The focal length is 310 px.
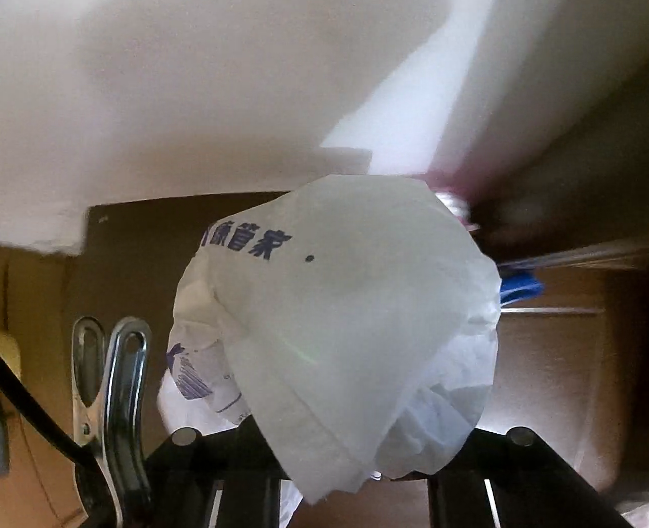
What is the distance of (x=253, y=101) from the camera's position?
100 millimetres

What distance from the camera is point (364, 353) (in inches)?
2.44

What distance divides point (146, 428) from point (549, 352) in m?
0.257

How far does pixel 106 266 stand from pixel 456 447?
227mm

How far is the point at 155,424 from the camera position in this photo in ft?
0.548

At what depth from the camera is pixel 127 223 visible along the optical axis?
7.19 inches

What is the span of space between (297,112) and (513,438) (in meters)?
0.126

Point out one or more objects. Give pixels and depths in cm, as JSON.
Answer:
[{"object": "white plastic wrapper", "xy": [335, 331], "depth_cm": 6.5}]

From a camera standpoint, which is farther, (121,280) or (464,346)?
(121,280)

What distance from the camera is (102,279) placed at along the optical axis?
18.3cm

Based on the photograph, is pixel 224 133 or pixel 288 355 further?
pixel 224 133

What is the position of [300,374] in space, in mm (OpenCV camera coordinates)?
(-5, 23, 62)

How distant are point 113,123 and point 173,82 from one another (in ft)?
0.152

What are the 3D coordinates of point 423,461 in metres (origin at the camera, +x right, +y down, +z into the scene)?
(0.022, 0.045, 0.058)

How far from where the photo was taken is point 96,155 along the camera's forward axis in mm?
133

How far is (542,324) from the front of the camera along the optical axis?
0.136m

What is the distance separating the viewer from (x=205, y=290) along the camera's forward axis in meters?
0.086

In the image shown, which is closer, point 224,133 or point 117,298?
point 224,133
